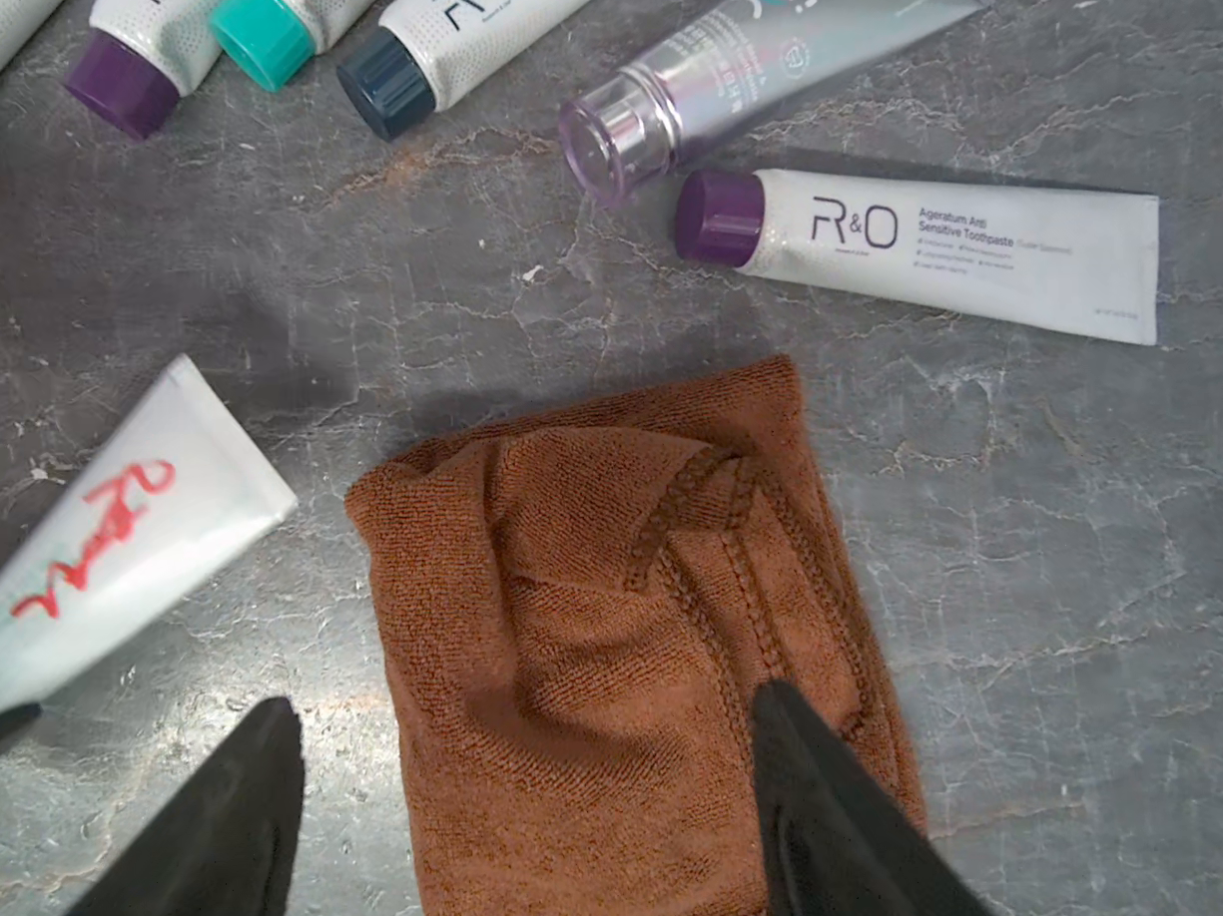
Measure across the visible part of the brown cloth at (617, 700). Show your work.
Physical span ≈ 14.5 cm
Edges: (401, 751), (874, 640)
Span in pixels = √((874 − 401)² + (751 − 640)²) = 486 px
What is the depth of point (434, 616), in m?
0.175
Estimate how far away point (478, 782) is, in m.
0.173
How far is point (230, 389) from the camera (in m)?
0.227
